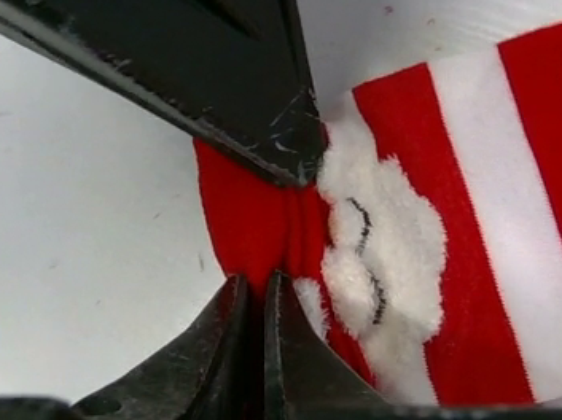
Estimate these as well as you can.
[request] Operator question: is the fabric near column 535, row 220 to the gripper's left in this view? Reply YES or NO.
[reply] NO
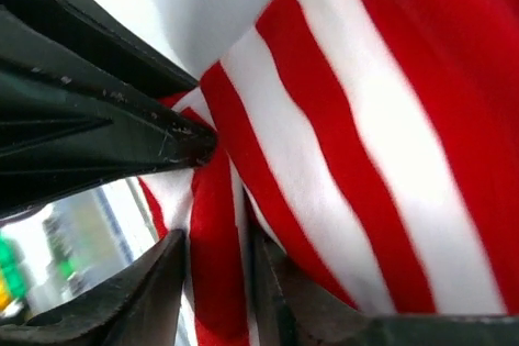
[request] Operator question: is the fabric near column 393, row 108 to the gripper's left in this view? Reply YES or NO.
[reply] NO
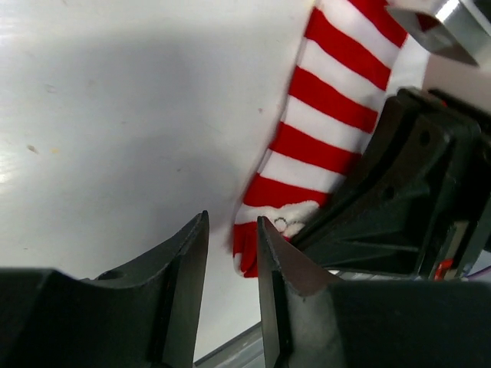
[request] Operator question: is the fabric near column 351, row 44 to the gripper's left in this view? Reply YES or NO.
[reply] NO
